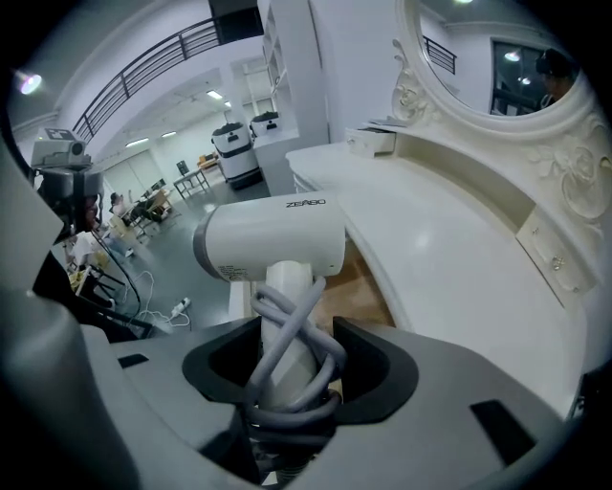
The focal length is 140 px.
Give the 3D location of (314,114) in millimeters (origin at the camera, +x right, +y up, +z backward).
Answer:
(70, 993, -858)

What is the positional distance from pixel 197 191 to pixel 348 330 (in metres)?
4.133

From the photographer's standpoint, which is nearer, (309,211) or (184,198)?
(309,211)

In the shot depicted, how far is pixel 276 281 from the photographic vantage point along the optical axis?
4.11 inches

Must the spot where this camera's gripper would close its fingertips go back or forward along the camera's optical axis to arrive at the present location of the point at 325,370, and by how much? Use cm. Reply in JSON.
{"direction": "back", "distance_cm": 2.7}

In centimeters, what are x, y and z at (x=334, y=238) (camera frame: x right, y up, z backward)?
(2.2, 0.6, -10.8)

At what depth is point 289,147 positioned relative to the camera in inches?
39.98

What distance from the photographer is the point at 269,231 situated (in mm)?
105

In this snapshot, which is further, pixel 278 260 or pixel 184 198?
pixel 184 198

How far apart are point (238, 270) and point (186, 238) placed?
88.44 inches

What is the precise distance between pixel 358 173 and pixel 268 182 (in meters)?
1.053

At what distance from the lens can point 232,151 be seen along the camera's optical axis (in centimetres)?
187.6

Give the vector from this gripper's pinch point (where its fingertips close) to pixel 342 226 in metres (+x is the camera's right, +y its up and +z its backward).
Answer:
(0.036, 0.069, -0.002)

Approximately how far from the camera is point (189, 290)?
111.3cm

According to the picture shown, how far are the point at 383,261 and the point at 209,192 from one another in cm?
349.4

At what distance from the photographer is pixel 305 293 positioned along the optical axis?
101mm

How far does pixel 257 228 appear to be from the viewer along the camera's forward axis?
105 mm

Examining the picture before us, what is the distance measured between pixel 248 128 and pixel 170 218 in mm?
2300

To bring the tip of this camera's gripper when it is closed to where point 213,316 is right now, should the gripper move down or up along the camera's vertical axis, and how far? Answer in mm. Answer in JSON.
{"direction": "down", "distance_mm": 474}

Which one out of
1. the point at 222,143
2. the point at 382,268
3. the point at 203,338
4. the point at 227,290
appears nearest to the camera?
the point at 203,338

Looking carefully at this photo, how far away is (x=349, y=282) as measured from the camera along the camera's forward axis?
0.285 metres

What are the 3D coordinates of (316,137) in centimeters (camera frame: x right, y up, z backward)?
(9.0, 87.3, -98.9)

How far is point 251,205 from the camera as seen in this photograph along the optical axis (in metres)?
0.110

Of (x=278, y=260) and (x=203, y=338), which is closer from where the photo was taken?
(x=203, y=338)

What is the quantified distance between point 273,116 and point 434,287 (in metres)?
2.758

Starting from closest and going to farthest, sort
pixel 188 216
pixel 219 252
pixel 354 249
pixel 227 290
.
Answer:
pixel 219 252 < pixel 354 249 < pixel 227 290 < pixel 188 216

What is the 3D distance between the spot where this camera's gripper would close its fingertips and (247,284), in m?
0.131
